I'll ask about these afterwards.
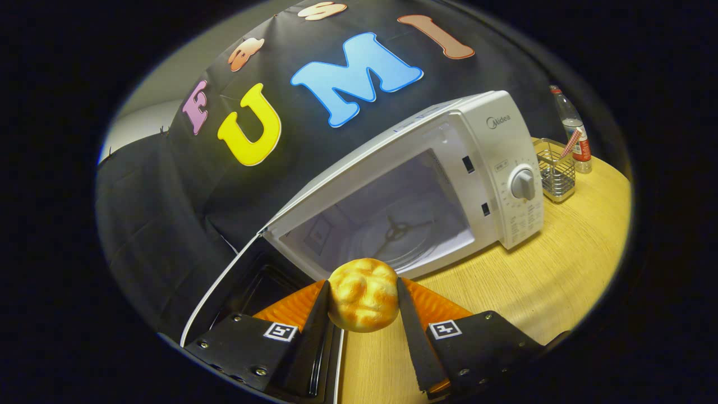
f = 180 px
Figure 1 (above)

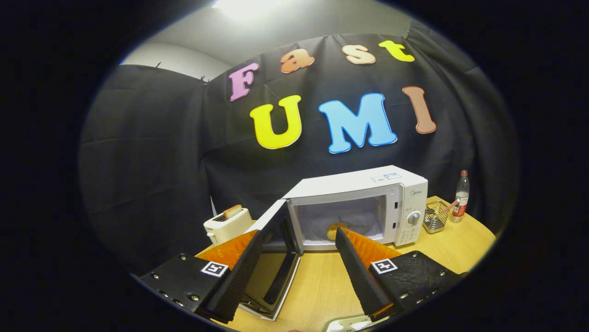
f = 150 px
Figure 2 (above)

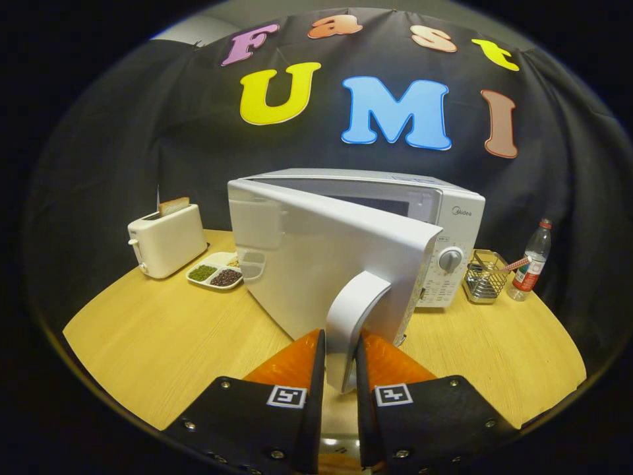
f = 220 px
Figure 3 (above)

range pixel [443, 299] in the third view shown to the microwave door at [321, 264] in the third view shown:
28 cm
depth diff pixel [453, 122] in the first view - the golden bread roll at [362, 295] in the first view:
2 cm
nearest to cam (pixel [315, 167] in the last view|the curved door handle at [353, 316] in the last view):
the curved door handle at [353, 316] in the last view
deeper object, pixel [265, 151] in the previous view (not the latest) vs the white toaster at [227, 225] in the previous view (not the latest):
pixel [265, 151] in the previous view (not the latest)
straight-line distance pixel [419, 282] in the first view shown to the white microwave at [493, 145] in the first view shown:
25 cm
